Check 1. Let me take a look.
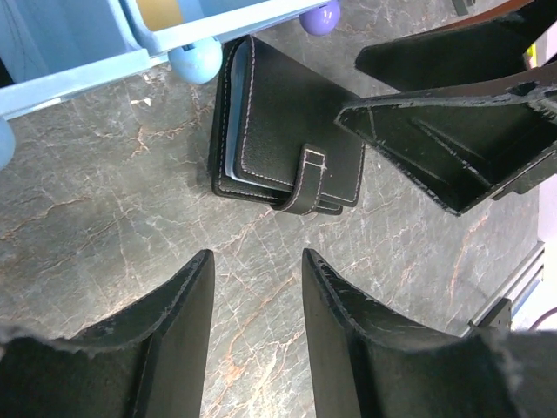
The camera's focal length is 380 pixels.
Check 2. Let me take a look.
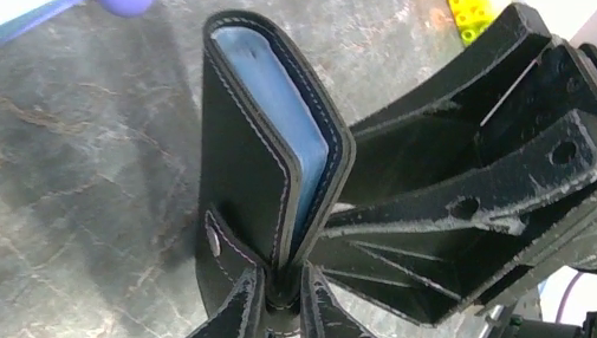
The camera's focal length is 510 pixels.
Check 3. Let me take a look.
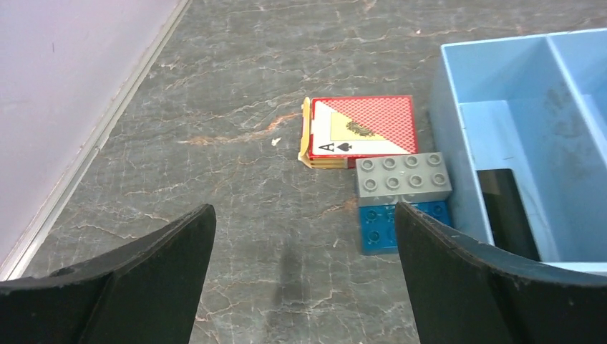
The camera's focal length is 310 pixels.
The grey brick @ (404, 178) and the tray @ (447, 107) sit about 0.06 m from each other.
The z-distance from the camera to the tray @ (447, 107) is 0.22 m.
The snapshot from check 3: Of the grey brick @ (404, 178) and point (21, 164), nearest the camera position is the grey brick @ (404, 178).
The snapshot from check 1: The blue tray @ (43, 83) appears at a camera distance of 0.07 m.
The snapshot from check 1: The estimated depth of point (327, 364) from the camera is 0.08 m.
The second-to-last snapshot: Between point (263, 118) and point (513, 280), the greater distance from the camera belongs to point (513, 280).
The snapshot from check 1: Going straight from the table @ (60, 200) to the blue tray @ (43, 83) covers 0.08 m.
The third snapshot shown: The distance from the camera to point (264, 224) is 0.26 m.
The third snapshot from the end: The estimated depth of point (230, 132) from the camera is 0.17 m.
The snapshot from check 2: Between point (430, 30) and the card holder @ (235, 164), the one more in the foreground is the card holder @ (235, 164).
